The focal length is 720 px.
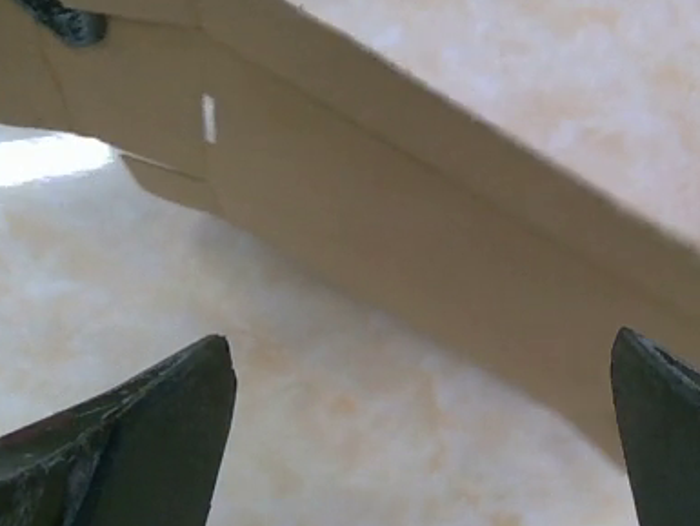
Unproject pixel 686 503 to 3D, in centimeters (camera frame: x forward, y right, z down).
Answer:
(10.2, 5.1, 3.6)

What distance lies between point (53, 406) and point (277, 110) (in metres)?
0.215

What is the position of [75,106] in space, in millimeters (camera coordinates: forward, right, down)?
(260, -94, -54)

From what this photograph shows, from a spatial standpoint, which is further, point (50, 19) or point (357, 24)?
point (357, 24)

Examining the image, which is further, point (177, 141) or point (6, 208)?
point (6, 208)

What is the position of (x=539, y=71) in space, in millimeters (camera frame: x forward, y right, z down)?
(490, 134, -135)

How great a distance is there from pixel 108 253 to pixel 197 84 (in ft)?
0.602

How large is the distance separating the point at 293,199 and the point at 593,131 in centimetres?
30.5

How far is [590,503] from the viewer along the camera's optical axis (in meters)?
0.404

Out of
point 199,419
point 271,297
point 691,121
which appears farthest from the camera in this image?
point 691,121

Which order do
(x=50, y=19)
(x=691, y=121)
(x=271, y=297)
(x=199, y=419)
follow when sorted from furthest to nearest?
1. (x=691, y=121)
2. (x=271, y=297)
3. (x=50, y=19)
4. (x=199, y=419)

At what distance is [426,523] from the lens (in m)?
0.380

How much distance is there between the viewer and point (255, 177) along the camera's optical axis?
0.258 meters

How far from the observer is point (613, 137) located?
488mm

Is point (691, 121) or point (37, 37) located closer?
point (37, 37)

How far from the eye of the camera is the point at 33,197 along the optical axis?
0.383m

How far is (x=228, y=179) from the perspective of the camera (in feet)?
0.875

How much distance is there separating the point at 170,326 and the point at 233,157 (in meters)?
0.154

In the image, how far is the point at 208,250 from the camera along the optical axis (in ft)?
1.299

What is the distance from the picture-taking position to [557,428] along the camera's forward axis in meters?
0.414

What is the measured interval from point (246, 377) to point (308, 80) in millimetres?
221

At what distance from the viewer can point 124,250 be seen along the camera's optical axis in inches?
15.19

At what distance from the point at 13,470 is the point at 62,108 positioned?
20.4 cm
